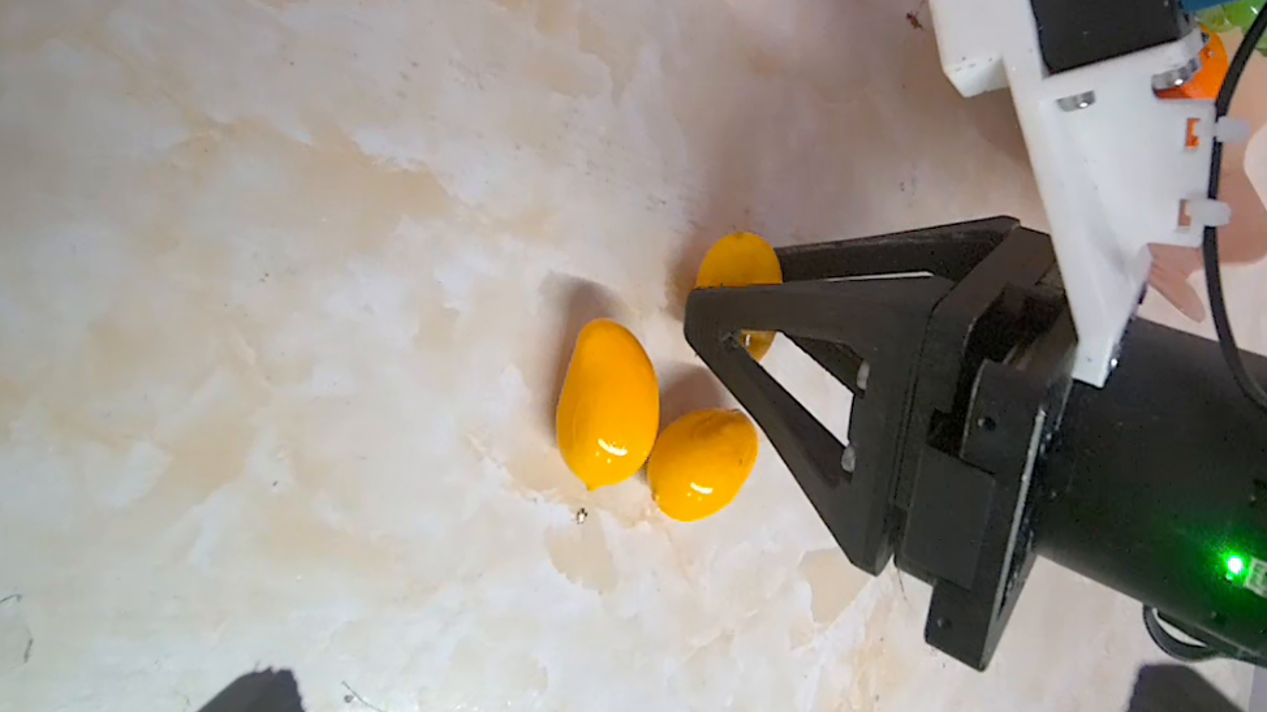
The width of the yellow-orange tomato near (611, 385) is 2.5 cm.
